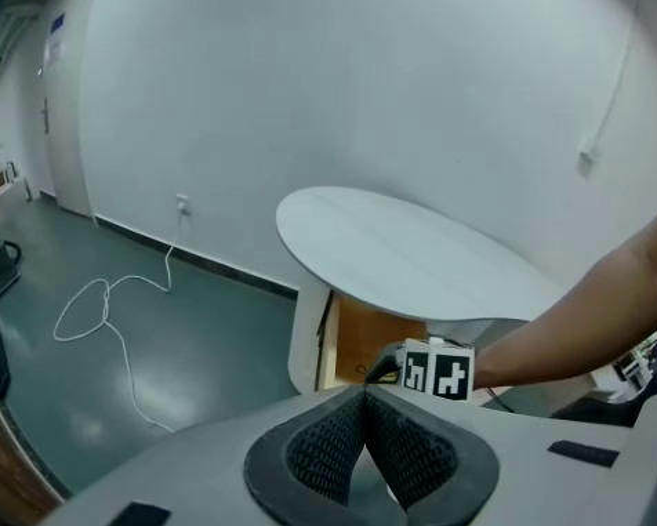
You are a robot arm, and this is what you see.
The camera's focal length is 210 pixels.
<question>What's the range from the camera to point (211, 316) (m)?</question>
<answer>1.084 m, roughly.</answer>
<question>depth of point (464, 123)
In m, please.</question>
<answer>Maybe 0.599 m.</answer>
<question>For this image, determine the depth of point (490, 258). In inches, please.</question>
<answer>That's 22.1 in.</answer>
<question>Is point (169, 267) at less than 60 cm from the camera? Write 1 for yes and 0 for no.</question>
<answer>0</answer>
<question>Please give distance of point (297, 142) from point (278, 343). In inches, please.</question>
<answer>They're about 37.7 in apart.</answer>
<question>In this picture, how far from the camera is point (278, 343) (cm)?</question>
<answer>The depth is 106.2 cm.</answer>
